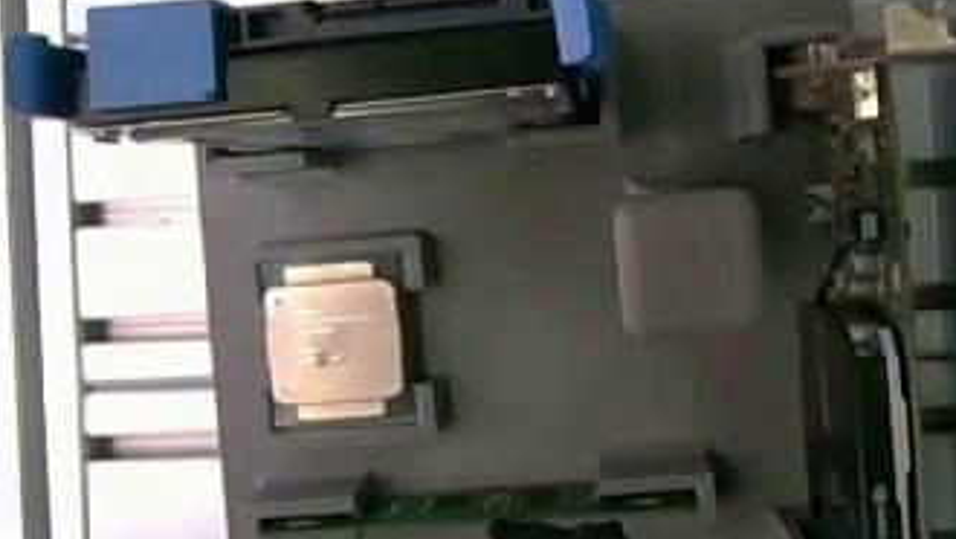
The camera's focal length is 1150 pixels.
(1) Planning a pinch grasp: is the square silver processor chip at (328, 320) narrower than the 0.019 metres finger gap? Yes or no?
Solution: no
